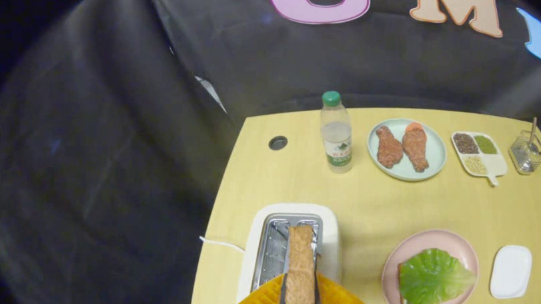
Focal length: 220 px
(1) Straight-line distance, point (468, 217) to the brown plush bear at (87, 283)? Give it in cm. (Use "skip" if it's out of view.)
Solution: skip
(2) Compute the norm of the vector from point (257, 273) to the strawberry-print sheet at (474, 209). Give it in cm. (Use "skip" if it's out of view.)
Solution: skip
